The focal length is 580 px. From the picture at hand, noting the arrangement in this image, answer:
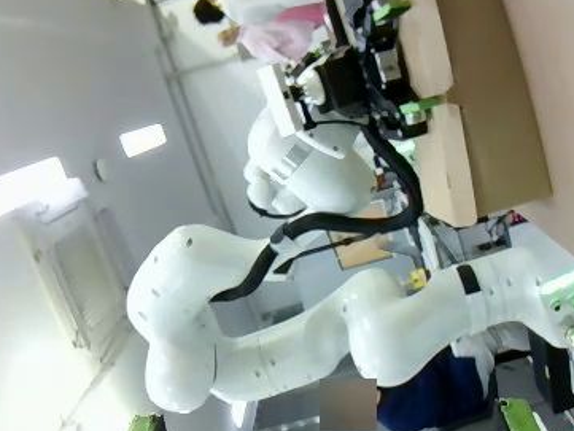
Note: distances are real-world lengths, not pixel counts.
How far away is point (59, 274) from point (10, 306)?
44.2 cm

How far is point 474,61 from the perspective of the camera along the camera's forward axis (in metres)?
0.500

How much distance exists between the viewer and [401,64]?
0.586m

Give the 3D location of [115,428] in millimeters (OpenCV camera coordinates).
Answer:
(-880, 1068, 2724)

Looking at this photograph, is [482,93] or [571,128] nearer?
[571,128]

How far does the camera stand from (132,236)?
376.6 centimetres

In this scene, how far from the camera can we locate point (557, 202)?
20.34 inches

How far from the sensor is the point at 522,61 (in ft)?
1.622

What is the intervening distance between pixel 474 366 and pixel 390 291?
2134 mm

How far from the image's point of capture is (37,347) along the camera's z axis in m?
2.374

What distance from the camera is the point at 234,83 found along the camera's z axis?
571.9cm

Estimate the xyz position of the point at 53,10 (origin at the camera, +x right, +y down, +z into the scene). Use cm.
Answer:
(-154.0, -138.8, 349.5)

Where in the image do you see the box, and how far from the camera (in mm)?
[493, 135], 515 mm

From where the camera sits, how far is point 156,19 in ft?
18.595

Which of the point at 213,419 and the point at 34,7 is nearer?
the point at 34,7

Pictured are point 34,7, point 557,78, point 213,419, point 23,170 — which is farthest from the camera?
point 213,419

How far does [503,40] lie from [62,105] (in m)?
3.268

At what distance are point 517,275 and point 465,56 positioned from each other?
1.456 feet
